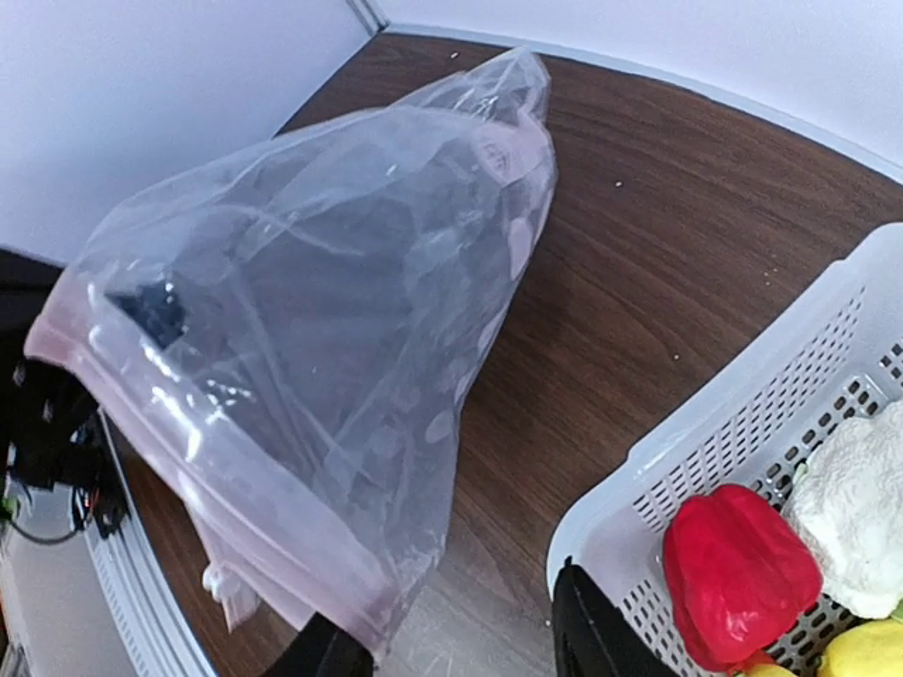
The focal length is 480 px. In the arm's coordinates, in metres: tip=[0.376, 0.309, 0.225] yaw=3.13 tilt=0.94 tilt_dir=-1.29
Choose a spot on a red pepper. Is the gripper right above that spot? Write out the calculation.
Red pepper: at (741, 574)
Where the gripper would land: (594, 565)
Offset right in the picture: about 0.078 m
Offset up in the picture: about -0.013 m
Picture right, in the arm's axes = (cos(yaw), sin(yaw)) = (cos(3.13), sin(3.13)) = (-1.000, 0.012)
Picture up, in the arm's axes = (-sin(yaw), cos(yaw)) = (-0.012, -1.000)
Move = offset right * picture right + offset up * picture up = 0.078 * (-1.000, 0.012) + (-0.013) * (-0.012, -1.000) = (-0.078, 0.014) m
New position = tip + move = (0.376, 0.309) + (-0.078, 0.014) = (0.298, 0.323) m
Distance to move = sqrt((-0.078)^2 + 0.014^2) = 0.079 m
Lined up (within 0.02 m)? 0.079 >= 0.02, so no
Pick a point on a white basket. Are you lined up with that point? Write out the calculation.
White basket: at (826, 366)
Where the gripper would land: (594, 565)
Offset right in the picture: about 0.153 m
Offset up in the picture: about 0.086 m
Picture right, in the arm's axes = (cos(yaw), sin(yaw)) = (cos(3.13), sin(3.13)) = (-1.000, 0.012)
Picture up, in the arm's axes = (-sin(yaw), cos(yaw)) = (-0.012, -1.000)
Move = offset right * picture right + offset up * picture up = 0.153 * (-1.000, 0.012) + 0.086 * (-0.012, -1.000) = (-0.154, -0.084) m
New position = tip + move = (0.376, 0.309) + (-0.154, -0.084) = (0.222, 0.225) m
Distance to move = sqrt((-0.154)^2 + (-0.084)^2) = 0.175 m
Lined up (within 0.02 m)? 0.175 >= 0.02, so no
